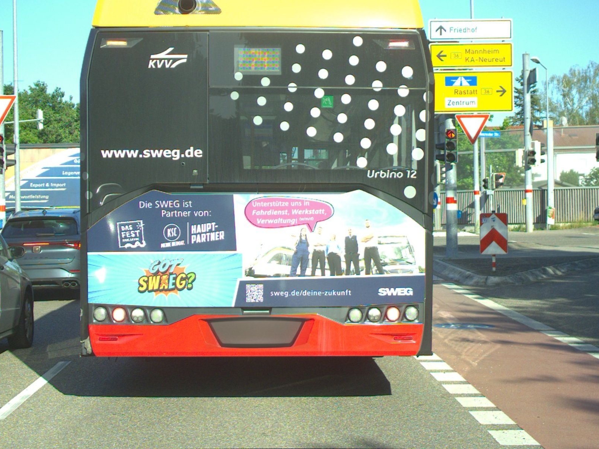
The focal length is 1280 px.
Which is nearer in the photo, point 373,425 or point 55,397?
point 373,425

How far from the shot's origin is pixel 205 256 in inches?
355

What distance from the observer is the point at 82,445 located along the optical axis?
8.17m

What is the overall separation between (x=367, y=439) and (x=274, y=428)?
79 centimetres

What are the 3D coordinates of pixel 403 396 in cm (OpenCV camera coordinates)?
(81, 132, 997)

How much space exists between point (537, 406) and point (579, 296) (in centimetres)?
1110

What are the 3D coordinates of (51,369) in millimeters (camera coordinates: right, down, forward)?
(-2249, 1306, 11639)

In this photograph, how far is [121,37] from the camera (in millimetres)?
9155

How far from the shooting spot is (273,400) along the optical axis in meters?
9.81

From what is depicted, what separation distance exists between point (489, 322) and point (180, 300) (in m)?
7.84

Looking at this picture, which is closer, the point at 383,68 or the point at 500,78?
the point at 383,68

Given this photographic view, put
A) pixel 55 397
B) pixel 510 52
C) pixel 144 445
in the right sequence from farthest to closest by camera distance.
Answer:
pixel 510 52, pixel 55 397, pixel 144 445

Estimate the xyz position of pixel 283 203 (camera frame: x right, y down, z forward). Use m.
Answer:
(-0.12, -0.15, 9.25)

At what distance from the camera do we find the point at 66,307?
18.5 metres

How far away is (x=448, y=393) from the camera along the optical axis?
31.4 feet

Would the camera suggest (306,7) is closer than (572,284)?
Yes

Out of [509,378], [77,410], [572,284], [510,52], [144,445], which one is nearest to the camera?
[144,445]

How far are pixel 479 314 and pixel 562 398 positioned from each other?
23.7 ft

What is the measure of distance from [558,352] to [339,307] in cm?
469

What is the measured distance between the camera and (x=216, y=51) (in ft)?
29.6

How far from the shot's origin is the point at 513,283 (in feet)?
75.1

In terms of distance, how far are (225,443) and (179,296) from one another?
136 cm

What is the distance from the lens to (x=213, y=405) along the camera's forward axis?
9552 mm
